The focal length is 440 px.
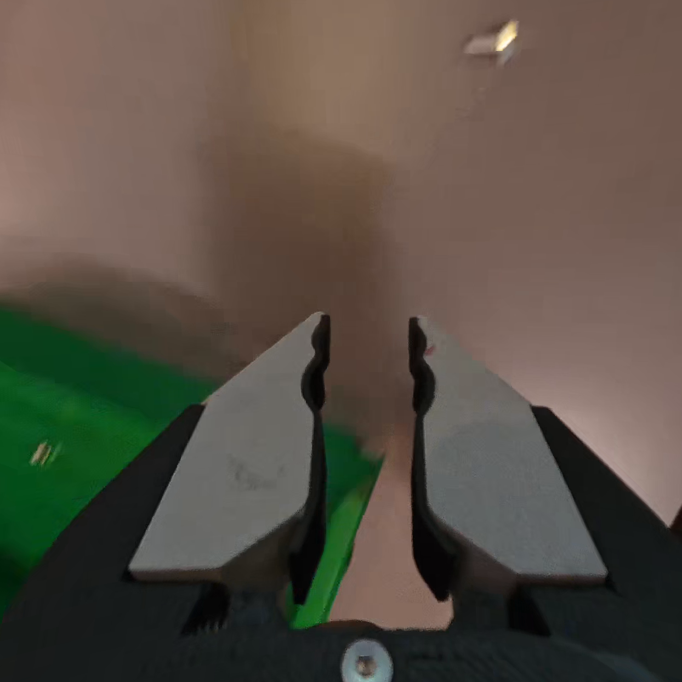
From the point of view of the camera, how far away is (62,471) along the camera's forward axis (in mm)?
310

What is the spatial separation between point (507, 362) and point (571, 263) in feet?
0.204

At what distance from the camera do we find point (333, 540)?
225 millimetres

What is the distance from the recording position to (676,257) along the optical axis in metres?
0.219

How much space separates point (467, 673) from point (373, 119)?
0.812 ft

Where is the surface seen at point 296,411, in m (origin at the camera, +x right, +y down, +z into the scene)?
(-0.009, 0.015, 0.093)

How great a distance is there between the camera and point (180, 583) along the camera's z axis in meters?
0.062

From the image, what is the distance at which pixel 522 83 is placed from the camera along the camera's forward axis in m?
0.223

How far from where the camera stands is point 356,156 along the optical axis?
245mm

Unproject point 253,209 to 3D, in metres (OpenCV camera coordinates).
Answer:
(-0.049, -0.075, 0.260)

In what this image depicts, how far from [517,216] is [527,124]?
0.149 feet

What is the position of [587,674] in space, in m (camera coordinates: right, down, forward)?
(0.028, 0.037, 0.046)

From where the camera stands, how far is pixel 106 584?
6.3 centimetres

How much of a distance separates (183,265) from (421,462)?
23.2cm

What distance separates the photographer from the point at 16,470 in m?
0.317

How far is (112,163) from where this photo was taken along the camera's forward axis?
0.272 metres
